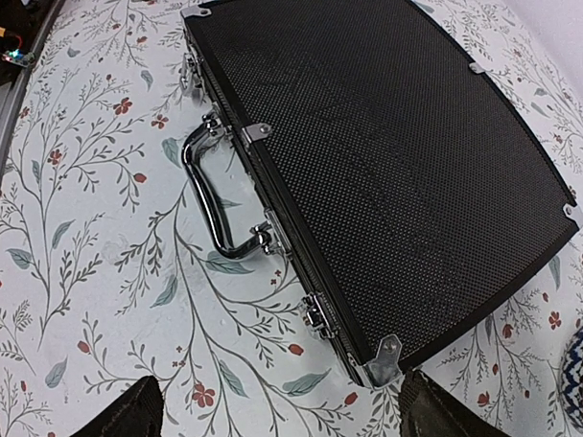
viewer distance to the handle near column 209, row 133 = 24.5cm
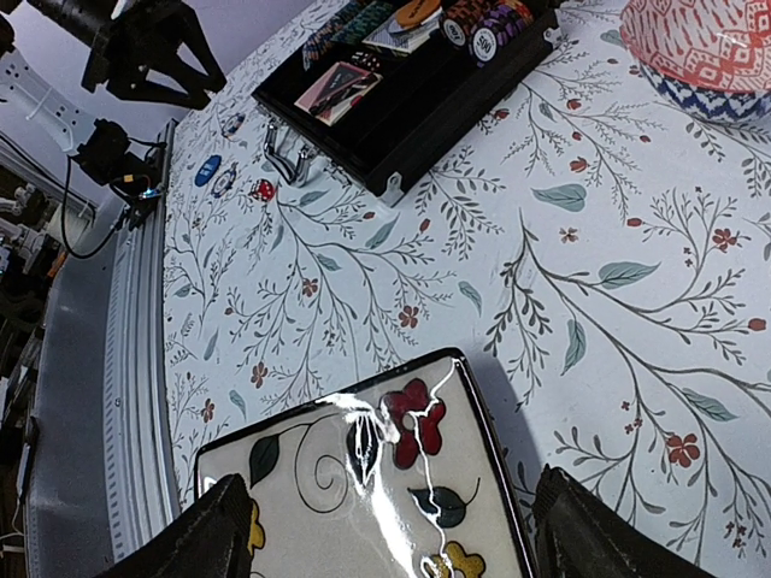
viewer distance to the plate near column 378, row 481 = 19.4cm
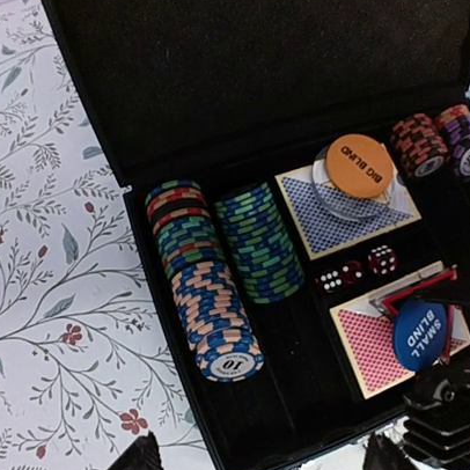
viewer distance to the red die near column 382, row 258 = 25.9cm
